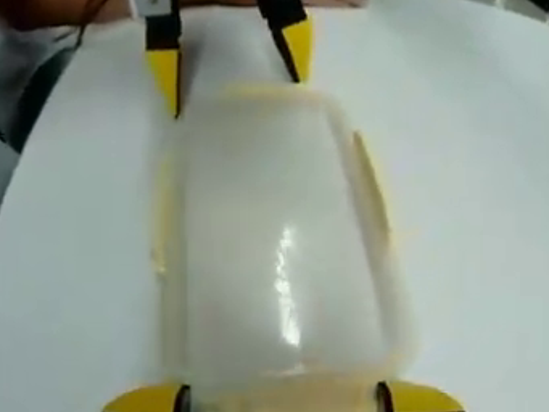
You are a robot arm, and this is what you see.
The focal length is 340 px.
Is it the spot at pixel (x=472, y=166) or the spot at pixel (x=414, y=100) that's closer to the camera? In the comparison between the spot at pixel (x=472, y=166) and the spot at pixel (x=414, y=100), the closer to the camera is the spot at pixel (x=472, y=166).
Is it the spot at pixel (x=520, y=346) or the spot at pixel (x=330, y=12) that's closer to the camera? In the comparison between the spot at pixel (x=520, y=346) and the spot at pixel (x=330, y=12), the closer to the camera is the spot at pixel (x=520, y=346).
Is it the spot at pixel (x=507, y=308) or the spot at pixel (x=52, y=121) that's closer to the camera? In the comparison between the spot at pixel (x=507, y=308) and the spot at pixel (x=52, y=121), the closer to the camera is the spot at pixel (x=507, y=308).
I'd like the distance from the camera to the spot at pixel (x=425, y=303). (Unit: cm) Relative to the camera, the spot at pixel (x=425, y=303) sits at a depth of 15.2 cm.
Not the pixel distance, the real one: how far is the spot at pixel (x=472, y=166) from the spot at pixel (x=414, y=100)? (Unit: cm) Taking depth into account, the spot at pixel (x=472, y=166) and the spot at pixel (x=414, y=100) are 7.0 cm apart.
